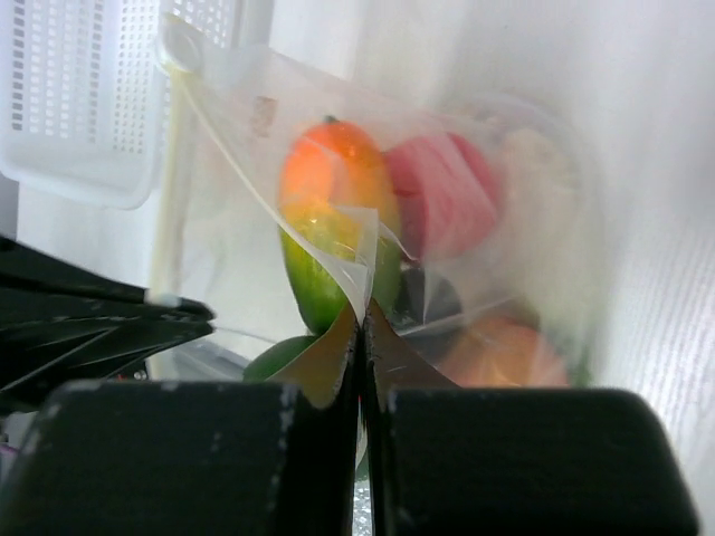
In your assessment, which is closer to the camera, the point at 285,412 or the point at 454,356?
the point at 285,412

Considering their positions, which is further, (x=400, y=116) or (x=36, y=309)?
(x=400, y=116)

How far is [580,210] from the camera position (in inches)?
11.35

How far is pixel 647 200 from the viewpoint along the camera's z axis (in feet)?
0.883

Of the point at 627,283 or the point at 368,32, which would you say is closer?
the point at 627,283

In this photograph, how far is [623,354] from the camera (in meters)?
0.282

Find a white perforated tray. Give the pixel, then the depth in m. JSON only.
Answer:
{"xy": [78, 112], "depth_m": 0.528}

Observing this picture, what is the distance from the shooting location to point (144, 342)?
0.630 feet

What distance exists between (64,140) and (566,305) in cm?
56.9

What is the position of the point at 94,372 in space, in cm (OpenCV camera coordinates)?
(-12.1, 4.6, 19.4)

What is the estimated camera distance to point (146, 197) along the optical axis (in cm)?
48.3

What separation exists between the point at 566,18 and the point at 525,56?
0.032 m

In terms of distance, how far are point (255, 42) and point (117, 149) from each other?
230mm

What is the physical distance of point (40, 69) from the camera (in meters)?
0.493

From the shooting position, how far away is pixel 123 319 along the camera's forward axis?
178 mm

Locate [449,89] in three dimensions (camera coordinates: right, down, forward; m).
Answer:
(0.065, -0.135, 0.325)

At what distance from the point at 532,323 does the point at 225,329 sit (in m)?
0.304

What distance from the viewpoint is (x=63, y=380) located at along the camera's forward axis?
7.49 inches
